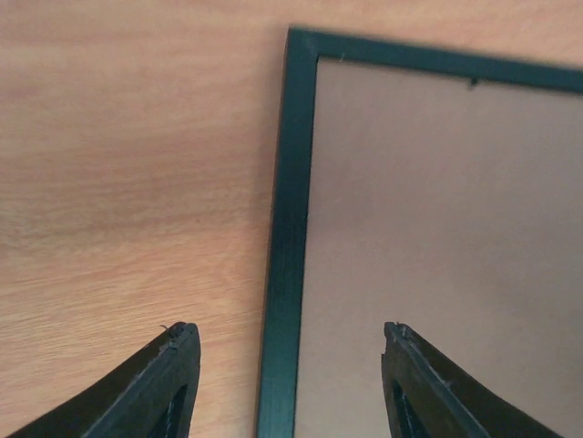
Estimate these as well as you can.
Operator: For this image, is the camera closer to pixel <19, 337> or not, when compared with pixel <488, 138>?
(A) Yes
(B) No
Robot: (A) Yes
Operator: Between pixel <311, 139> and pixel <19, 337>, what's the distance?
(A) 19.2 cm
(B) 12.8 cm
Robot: (A) 19.2 cm
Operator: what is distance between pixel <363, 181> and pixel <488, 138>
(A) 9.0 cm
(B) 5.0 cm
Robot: (A) 9.0 cm
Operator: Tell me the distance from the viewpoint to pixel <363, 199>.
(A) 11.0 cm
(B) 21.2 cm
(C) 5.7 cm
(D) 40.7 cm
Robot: (B) 21.2 cm
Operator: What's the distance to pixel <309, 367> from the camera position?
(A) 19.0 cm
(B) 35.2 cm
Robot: (A) 19.0 cm
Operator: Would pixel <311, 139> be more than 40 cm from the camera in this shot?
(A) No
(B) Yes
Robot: (A) No
